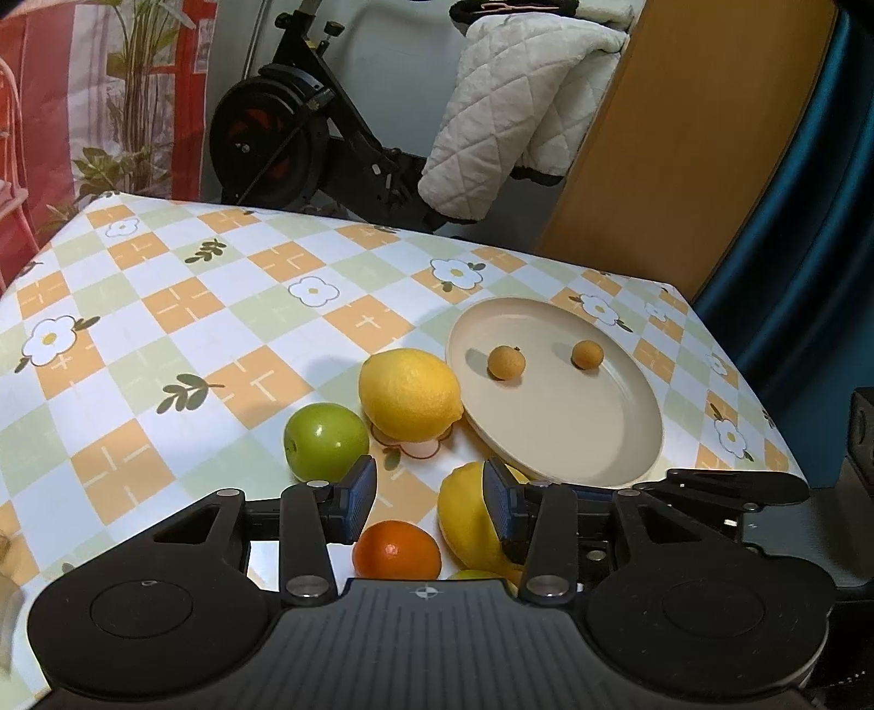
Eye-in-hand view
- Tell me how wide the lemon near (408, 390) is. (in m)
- 0.057 metres
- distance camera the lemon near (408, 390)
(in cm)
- 22.6 centimetres
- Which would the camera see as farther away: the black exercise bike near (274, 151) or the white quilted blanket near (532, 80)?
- the black exercise bike
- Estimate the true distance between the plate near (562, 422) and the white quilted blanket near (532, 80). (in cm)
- 64.2 centimetres
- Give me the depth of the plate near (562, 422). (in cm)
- 30.4 centimetres
